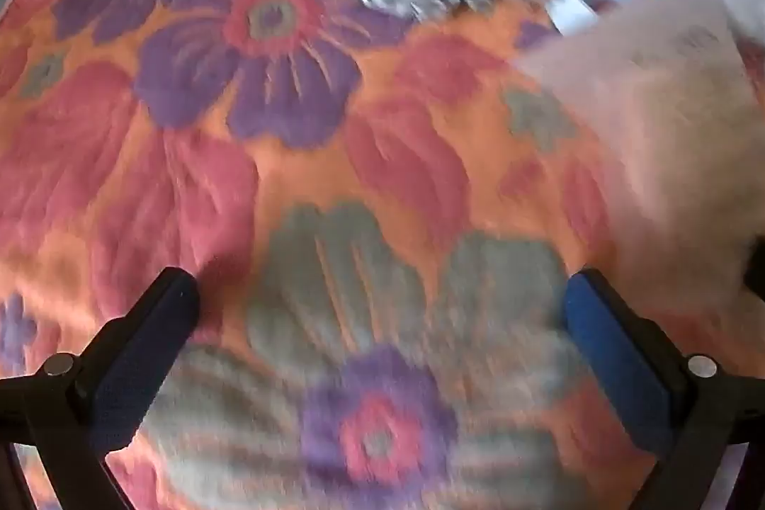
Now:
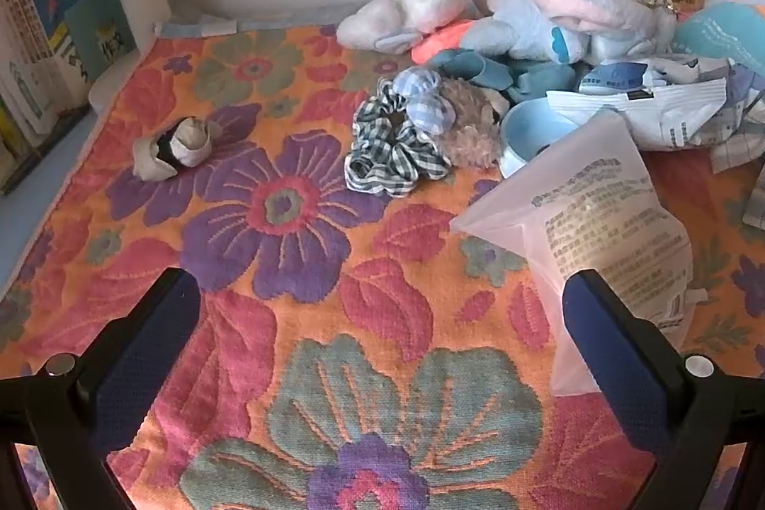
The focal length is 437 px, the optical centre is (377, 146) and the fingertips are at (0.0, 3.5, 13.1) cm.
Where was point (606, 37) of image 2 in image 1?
out of view
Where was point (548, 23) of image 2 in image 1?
out of view
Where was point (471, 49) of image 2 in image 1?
out of view
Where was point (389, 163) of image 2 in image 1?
out of view
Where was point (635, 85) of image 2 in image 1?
out of view
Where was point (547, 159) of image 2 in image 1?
[624, 14]
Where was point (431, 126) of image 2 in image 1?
out of view
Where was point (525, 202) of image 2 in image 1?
[607, 58]
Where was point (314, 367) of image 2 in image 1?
[310, 246]
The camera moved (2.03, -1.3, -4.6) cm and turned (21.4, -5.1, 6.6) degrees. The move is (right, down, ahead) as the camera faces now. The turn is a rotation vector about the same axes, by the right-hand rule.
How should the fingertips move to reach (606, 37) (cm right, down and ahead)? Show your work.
Match in image 1: out of view, so can't triangulate
Estimated depth ~ 19.6 cm
Right of the camera ~ 11.7 cm
Down from the camera ~ -5.6 cm
From the fingertips = (right, down, depth) - fingertips = (11.7, -5.6, 19.6) - (0.0, 3.5, 13.1) = (11.7, -9.1, 6.5) cm
If I closed now, would that point be between the fingertips? no
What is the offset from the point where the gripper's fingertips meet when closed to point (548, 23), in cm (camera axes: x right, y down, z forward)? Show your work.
Match in image 1: out of view, so can't triangulate
Estimated depth ~ 21.4 cm
Right of the camera ~ 9.1 cm
Down from the camera ~ -6.6 cm
From the fingertips = (right, down, depth) - fingertips = (9.1, -6.6, 21.4) - (0.0, 3.5, 13.1) = (9.1, -10.1, 8.3) cm
If I closed now, would that point be between the fingertips? no
